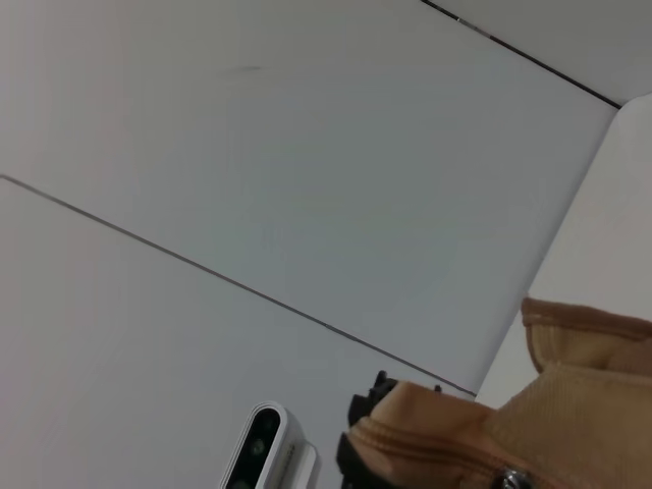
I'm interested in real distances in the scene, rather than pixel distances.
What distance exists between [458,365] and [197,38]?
506mm

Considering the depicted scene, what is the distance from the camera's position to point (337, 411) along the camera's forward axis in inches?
30.44

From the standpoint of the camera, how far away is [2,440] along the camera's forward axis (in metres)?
0.735

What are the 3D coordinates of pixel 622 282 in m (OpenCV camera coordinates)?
(0.271, 0.034, 0.582)

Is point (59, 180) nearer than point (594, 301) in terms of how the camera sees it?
No

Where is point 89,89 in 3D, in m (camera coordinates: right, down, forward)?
(-0.279, -0.180, 0.712)

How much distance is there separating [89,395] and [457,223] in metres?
0.491

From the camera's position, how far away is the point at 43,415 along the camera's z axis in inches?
29.05

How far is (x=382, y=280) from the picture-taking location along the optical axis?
0.764 m

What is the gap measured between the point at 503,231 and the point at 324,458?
0.360 metres

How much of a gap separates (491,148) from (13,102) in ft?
1.837

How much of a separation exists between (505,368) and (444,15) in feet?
1.389

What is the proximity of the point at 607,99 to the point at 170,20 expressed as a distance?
53.0 cm

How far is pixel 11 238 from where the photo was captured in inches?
28.31

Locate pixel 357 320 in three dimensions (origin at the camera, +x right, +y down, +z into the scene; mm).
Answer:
(30, 93, 767)

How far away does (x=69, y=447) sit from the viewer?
0.744 metres

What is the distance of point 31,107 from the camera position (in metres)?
0.710

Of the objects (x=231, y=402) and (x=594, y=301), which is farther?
(x=231, y=402)

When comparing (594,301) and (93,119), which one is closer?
(594,301)

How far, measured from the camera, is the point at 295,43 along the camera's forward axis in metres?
0.727

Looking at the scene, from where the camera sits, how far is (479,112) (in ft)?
2.466
